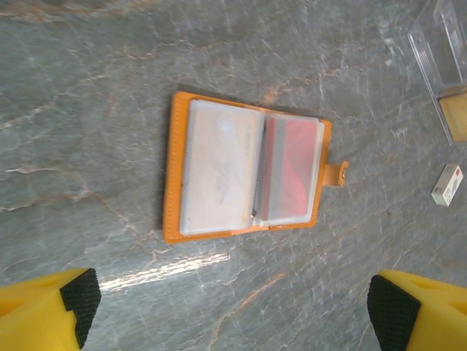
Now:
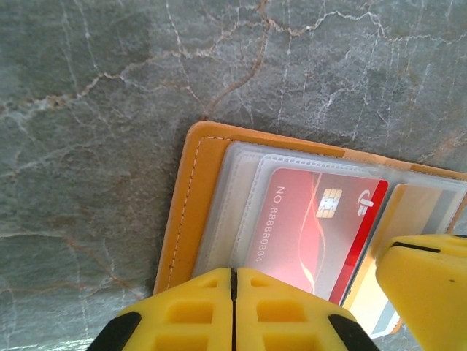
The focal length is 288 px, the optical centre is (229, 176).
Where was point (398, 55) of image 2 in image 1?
[208, 54]
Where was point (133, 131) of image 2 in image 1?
[78, 115]
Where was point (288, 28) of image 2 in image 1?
[139, 57]
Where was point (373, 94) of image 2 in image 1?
[201, 76]
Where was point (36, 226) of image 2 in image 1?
[45, 165]
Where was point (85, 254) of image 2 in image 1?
[69, 178]
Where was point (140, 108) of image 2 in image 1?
[79, 105]
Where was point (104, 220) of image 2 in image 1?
[75, 159]
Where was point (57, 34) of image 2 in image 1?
[38, 81]
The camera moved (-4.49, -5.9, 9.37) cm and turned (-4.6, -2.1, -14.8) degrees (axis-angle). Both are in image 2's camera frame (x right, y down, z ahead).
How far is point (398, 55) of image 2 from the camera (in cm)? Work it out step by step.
Match in image 1: (208, 54)
Lens distortion: small
Without the rotation = (208, 54) rotated by (4.6, 2.1, 14.8) degrees = (254, 26)
Shift in x = 254 − 398 = -144 px
Pixels from centre = 254 − 229 = 25 px
Depth = (focal length × move right − pixels from centre × move ahead) ÷ shift = (288 × (-4.49) − 25 × 9.37) ÷ (-144) = (-1293.12 − 234.25) ÷ (-144) = -1527.37 ÷ (-144) = 10.6 cm
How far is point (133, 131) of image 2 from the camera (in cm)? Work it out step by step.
Match in image 1: (78, 115)
Lens distortion: small
Without the rotation = (78, 115) rotated by (4.6, 2.1, 14.8) degrees = (111, 56)
Shift in y = 56 − 131 = -75 px
Pixels from centre = 56 − 176 = -120 px
Depth = (focal length × move down − pixels from centre × move ahead) ÷ shift = (288 × (-5.9) − (-120) × 9.37) ÷ (-75) = (-1699.2 − (-1124.4)) ÷ (-75) = -574.8 ÷ (-75) = 7.7 cm
